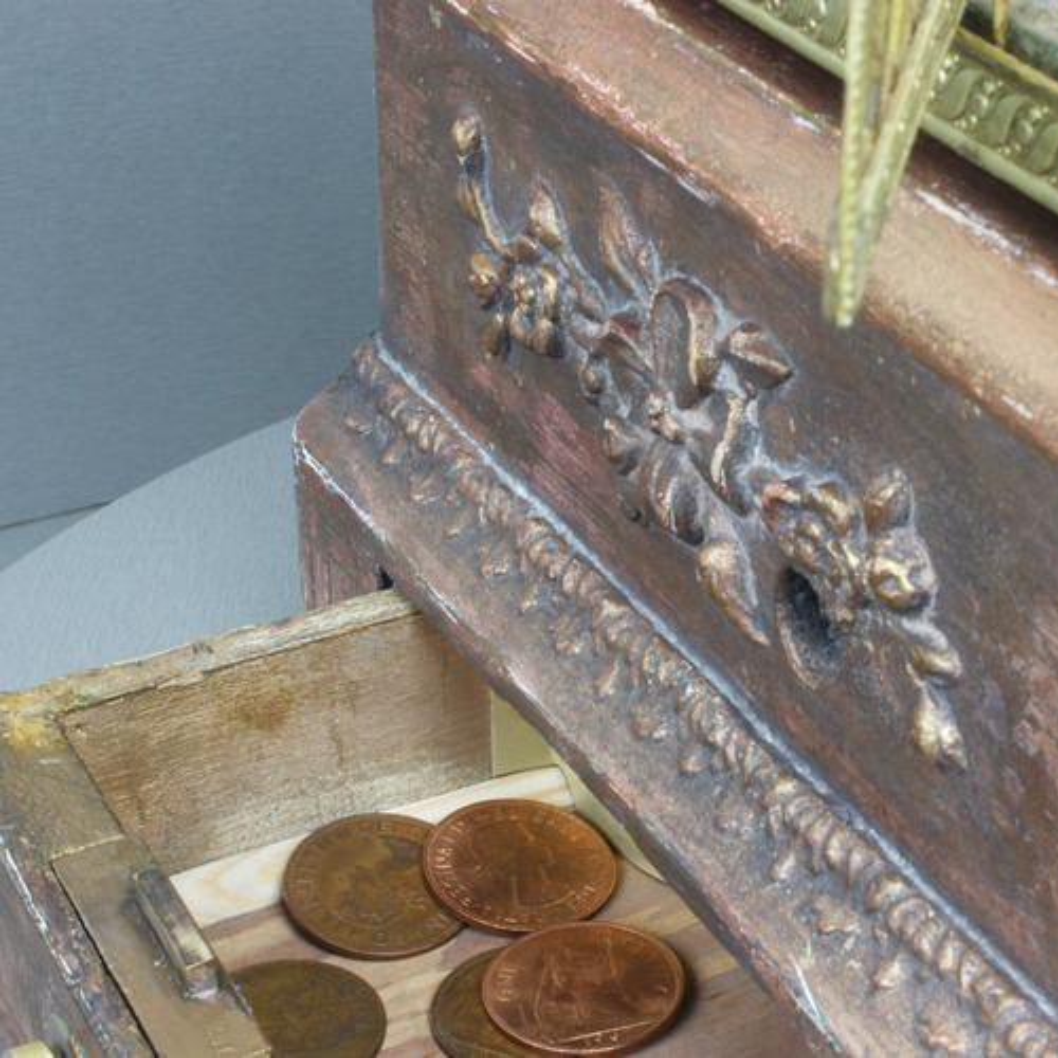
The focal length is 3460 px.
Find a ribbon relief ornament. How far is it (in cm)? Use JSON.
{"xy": [707, 432], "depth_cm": 47.8}
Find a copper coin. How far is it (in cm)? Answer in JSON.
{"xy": [519, 866], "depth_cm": 57.3}
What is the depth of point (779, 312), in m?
0.459
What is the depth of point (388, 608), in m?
0.566
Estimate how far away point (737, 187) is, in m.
0.457
